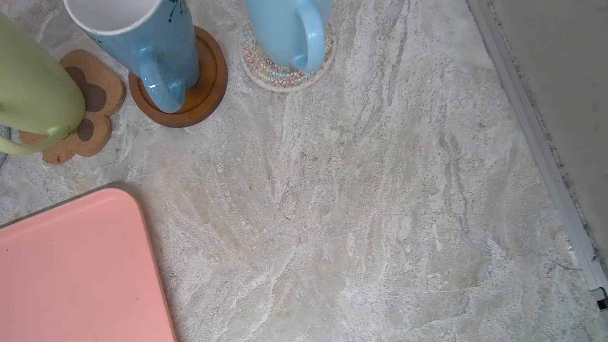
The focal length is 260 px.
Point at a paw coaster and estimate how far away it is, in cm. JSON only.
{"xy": [103, 90], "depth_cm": 30.0}
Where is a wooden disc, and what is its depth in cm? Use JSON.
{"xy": [203, 98], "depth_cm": 28.6}
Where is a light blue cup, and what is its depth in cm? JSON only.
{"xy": [125, 2], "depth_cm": 22.9}
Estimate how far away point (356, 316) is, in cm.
25.8
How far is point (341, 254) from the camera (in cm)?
26.6
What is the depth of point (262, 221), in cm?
27.5
